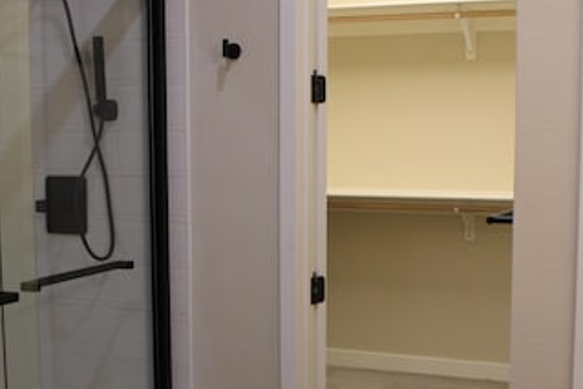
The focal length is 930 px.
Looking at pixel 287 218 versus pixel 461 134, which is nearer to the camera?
pixel 287 218

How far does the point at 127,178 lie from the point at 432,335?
2.62 meters

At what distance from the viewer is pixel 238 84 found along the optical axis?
2.78m

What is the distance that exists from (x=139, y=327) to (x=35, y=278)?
1.36 feet

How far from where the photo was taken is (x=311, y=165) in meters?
2.78

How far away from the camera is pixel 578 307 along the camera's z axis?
5.96ft

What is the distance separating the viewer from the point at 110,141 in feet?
9.11

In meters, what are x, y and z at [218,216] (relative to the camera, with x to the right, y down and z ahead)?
(-0.22, 0.07, 2.84)

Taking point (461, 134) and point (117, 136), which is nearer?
point (117, 136)

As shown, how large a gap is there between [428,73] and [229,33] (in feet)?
7.33

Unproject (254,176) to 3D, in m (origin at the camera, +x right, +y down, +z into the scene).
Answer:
(-0.11, -0.05, 2.78)

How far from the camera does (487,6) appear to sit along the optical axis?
14.1 feet

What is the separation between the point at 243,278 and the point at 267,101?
53 centimetres

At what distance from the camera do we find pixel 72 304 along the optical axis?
271cm

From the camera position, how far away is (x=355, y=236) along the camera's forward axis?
5.08 m

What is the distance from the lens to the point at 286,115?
2.71 meters

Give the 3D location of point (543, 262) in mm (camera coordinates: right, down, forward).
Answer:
(502, 134, 1842)

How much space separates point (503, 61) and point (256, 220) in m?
2.34

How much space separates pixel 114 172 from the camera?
2779 millimetres

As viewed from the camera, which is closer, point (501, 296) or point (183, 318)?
point (183, 318)

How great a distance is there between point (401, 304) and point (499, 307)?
0.53 m
